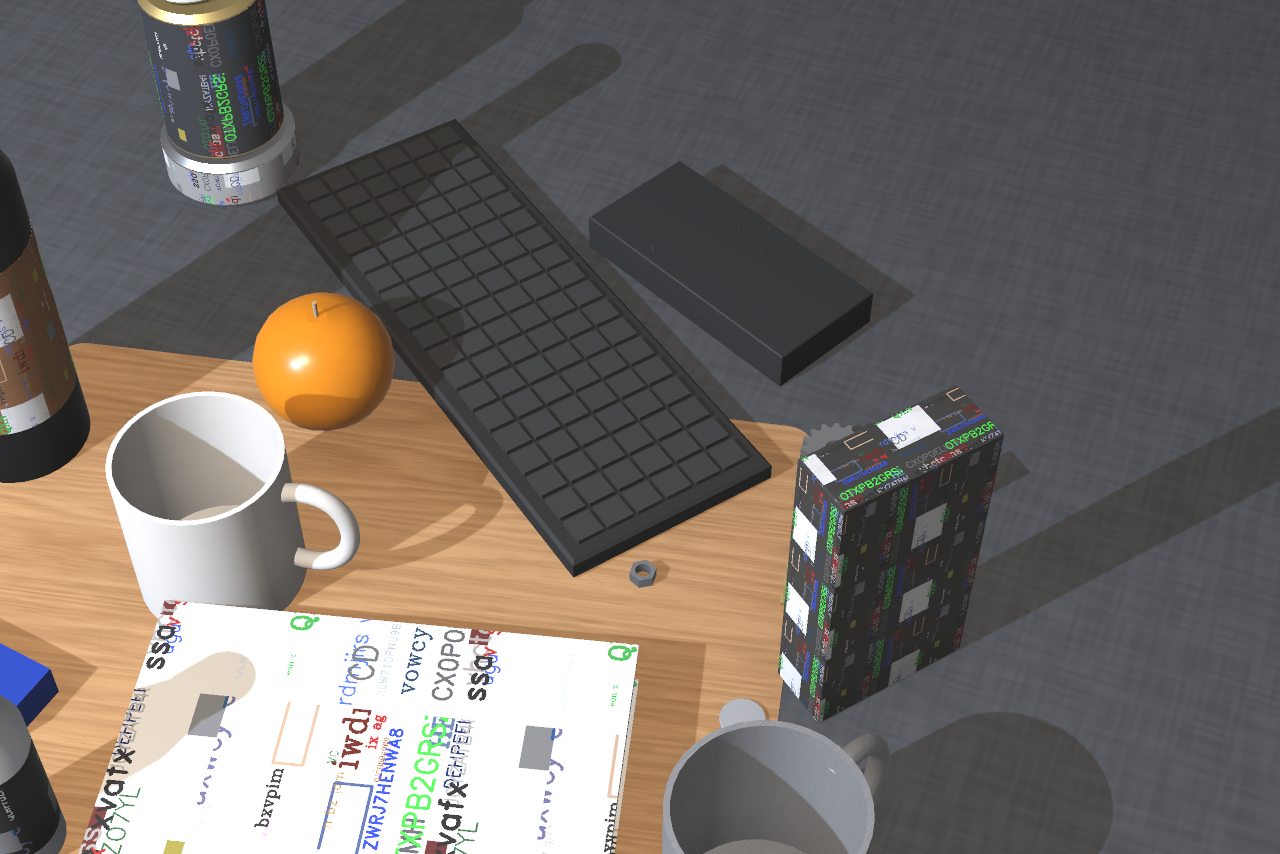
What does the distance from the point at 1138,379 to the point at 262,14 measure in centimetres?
56.5

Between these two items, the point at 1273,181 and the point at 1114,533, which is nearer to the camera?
the point at 1114,533

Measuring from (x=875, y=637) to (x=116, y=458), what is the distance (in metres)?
0.393

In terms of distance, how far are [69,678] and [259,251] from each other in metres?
0.326

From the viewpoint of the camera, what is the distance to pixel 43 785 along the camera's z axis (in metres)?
0.924

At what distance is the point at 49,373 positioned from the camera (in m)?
1.072

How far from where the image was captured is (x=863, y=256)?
1.234 m

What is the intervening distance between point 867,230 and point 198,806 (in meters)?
0.561

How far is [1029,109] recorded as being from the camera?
1330 millimetres

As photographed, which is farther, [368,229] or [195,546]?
[368,229]

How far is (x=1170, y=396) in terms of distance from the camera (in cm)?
115.6

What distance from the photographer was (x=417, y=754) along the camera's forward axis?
955 millimetres

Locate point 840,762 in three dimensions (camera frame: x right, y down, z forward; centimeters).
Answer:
(8.9, 14.8, 87.5)

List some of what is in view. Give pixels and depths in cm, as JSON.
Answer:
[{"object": "nut", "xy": [642, 568], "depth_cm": 106.7}]

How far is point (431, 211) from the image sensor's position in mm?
1236

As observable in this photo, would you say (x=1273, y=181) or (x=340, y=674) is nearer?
(x=340, y=674)

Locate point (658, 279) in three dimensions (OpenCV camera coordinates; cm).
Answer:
(1.1, -8.9, 119.8)

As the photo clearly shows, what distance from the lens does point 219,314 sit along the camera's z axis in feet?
3.934
